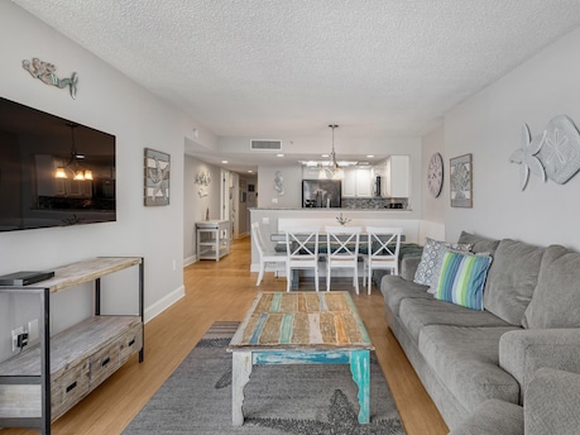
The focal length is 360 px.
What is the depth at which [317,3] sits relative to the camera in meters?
2.02

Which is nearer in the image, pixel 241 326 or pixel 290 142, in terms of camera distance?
pixel 241 326

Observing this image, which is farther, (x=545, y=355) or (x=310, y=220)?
(x=310, y=220)

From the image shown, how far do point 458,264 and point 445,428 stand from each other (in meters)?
1.24

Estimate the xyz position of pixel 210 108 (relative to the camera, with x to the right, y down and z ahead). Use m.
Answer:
(-0.96, -1.35, 4.47)

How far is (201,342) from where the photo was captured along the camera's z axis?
3.29m

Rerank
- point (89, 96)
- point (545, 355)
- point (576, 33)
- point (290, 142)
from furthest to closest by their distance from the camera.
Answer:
point (290, 142)
point (89, 96)
point (576, 33)
point (545, 355)

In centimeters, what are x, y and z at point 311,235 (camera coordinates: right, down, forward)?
(33, 25, 505)

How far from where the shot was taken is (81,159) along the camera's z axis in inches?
103

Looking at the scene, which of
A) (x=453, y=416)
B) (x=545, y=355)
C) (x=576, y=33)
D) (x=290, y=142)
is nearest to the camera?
(x=545, y=355)

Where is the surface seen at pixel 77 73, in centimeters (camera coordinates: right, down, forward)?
(-155, -107, 278)

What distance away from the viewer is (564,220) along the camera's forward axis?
227 cm

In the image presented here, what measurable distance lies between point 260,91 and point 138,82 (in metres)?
1.17

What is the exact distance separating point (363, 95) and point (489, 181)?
1.58 m

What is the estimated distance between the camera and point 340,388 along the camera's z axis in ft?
7.78

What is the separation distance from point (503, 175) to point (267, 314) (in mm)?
2401

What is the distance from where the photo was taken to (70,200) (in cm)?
251

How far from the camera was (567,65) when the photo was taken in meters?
2.21

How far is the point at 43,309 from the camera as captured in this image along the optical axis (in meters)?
1.93

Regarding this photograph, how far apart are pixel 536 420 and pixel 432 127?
5.01m

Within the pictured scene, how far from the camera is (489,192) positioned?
3.30 meters

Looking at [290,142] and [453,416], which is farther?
[290,142]

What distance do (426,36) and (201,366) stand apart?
2.91 metres
